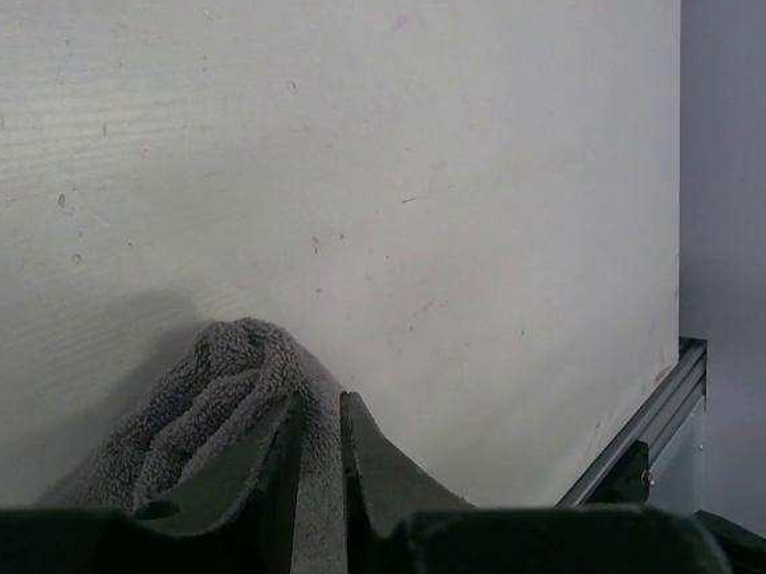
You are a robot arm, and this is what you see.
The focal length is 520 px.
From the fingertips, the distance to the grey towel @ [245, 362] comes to 4.7 centimeters.
